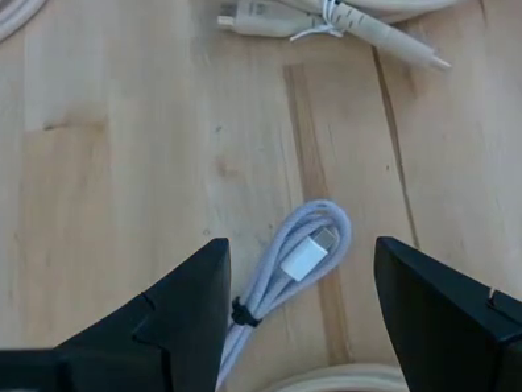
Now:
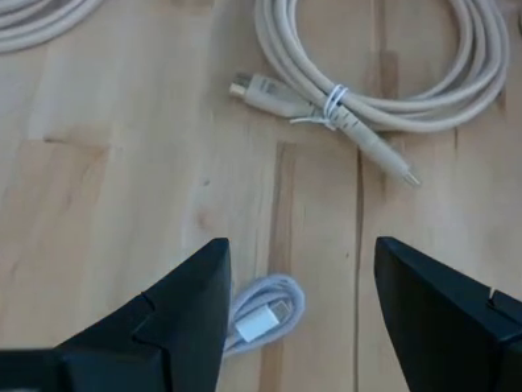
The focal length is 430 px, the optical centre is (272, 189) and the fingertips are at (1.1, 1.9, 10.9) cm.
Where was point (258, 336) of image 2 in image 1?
[308, 273]
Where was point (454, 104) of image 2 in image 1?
out of view
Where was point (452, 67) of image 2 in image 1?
out of view
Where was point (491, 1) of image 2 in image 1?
out of view
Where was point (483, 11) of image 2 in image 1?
out of view
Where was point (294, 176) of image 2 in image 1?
[309, 96]
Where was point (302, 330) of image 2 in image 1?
[355, 255]
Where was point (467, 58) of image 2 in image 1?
out of view
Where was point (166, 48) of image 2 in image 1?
out of view
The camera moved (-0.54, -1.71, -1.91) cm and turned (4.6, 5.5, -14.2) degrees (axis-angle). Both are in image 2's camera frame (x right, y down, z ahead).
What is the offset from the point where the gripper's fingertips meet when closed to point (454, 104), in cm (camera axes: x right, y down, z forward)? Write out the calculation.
In image 1: out of view, so can't triangulate
Estimated depth ≈ 22.5 cm
Right of the camera = (x - centre x) × depth / focal length = (454 - 272) × 22.5 / 430 = 9.5 cm
Down from the camera = (y - centre y) × depth / focal length = (104 - 189) × 22.5 / 430 = -4.4 cm
Offset = (right, down, depth) - fingertips = (9.5, -4.4, 22.5) - (1.1, 1.9, 10.9) = (8.4, -6.3, 11.6) cm
If I closed now, would that point be between the fingertips? no
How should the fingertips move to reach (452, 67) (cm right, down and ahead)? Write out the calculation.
In image 1: out of view, so can't triangulate
Estimated depth ≈ 23.9 cm
Right of the camera = (x - centre x) × depth / focal length = (452 - 272) × 23.9 / 430 = 10.0 cm
Down from the camera = (y - centre y) × depth / focal length = (67 - 189) × 23.9 / 430 = -6.8 cm
Offset = (right, down, depth) - fingertips = (10.0, -6.8, 23.9) - (1.1, 1.9, 10.9) = (8.9, -8.7, 13.0) cm
If I closed now, would that point be between the fingertips? no
